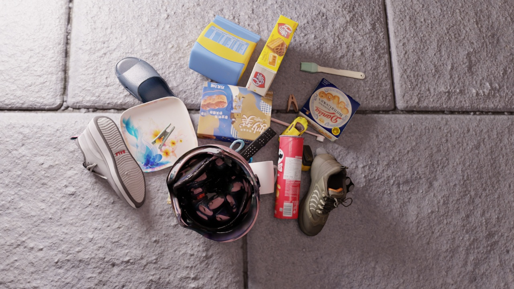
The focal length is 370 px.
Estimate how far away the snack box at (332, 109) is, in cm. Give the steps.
Edge pixels: (343, 92), (316, 130)
Actual size across the view ≈ 14.5 cm
Size in the image = √((343 − 316)² + (130 − 92)²) = 47 px
Depth = focal length × actual size / size in the image = 370 × 14.5 / 47 = 114.1 cm
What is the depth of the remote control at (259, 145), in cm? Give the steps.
Edge pixels: (243, 157), (272, 129)
Actual size across the view ≈ 11.3 cm
Size in the image = √((272 − 243)² + (157 − 129)²) = 40 px
Depth = focal length × actual size / size in the image = 370 × 11.3 / 40 = 104.5 cm
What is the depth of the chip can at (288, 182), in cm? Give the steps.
Edge pixels: (291, 135), (285, 218)
Actual size across the view ≈ 23.5 cm
Size in the image = √((291 − 285)² + (218 − 135)²) = 83 px
Depth = focal length × actual size / size in the image = 370 × 23.5 / 83 = 104.8 cm
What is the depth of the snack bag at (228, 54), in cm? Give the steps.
Edge pixels: (236, 23), (209, 78)
Actual size across the view ≈ 18.2 cm
Size in the image = √((236 − 209)² + (78 − 23)²) = 61 px
Depth = focal length × actual size / size in the image = 370 × 18.2 / 61 = 110.4 cm
